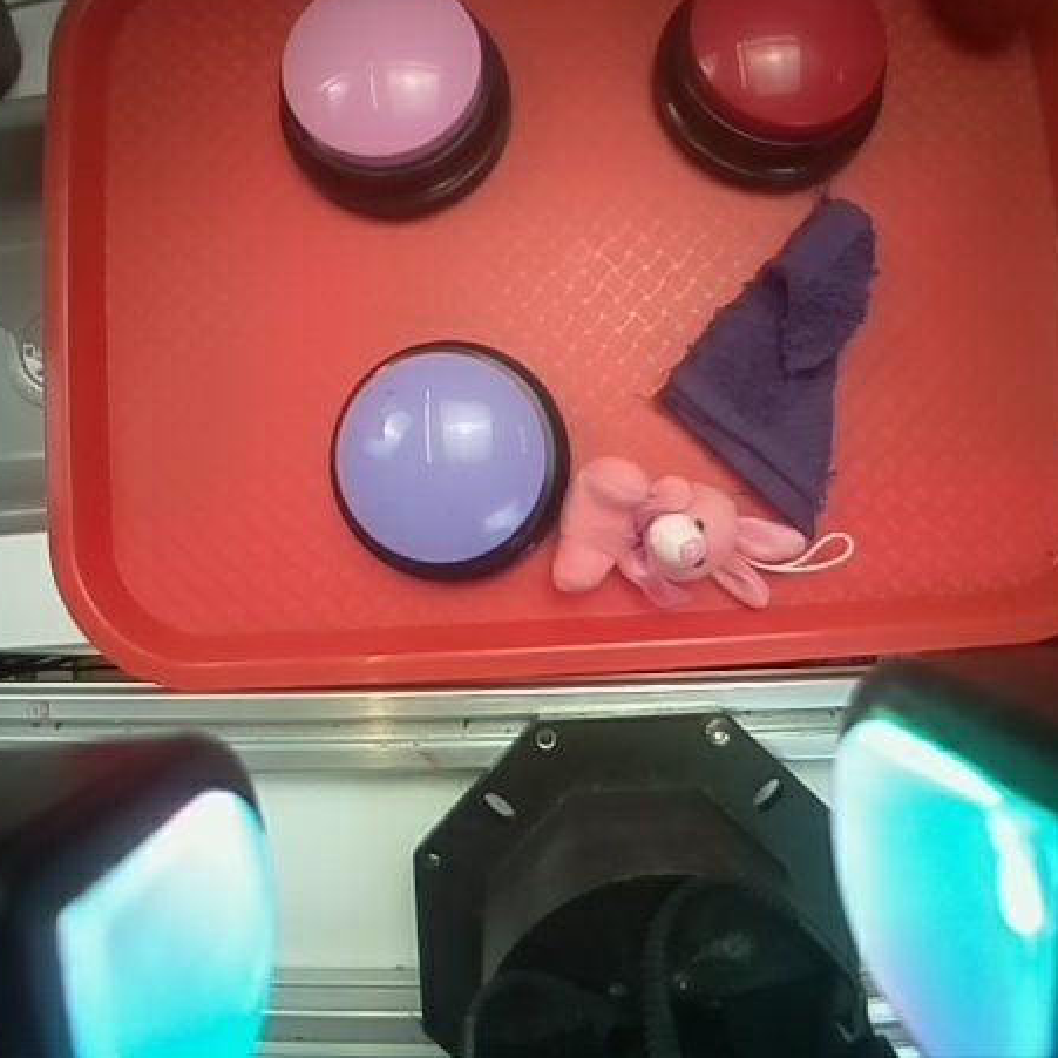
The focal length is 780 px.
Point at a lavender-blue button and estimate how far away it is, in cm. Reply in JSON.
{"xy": [449, 453], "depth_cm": 25.4}
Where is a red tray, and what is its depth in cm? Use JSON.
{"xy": [184, 500], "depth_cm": 28.3}
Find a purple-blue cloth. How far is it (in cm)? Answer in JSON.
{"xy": [782, 364], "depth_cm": 27.5}
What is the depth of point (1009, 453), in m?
0.295
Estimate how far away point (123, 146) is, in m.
0.287
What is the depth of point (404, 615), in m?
0.284
